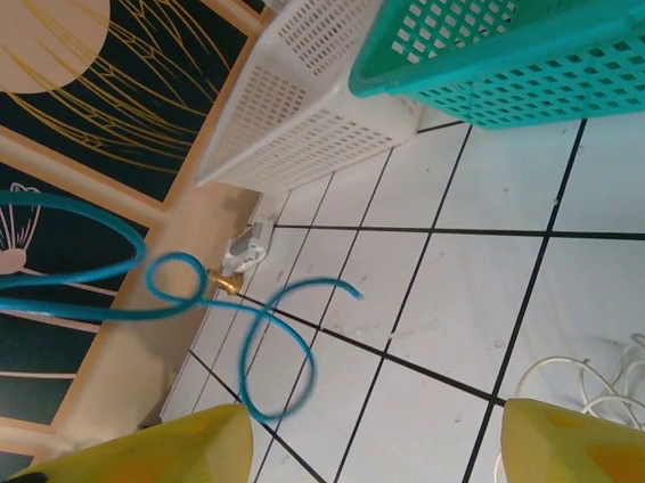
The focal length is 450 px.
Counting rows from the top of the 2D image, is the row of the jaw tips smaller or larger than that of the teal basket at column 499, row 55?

The row number is larger for the jaw tips.

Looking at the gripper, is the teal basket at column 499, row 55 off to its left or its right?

It's right for the teal basket at column 499, row 55.

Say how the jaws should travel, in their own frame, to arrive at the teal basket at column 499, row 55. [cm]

Move 5.5 centimetres to the right, 6.5 centimetres up and 14.2 centimetres forward.

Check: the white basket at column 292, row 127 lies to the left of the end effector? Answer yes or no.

yes

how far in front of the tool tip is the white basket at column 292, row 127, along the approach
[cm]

32.0 centimetres in the pointing direction.

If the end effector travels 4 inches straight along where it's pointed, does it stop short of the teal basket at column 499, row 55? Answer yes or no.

yes

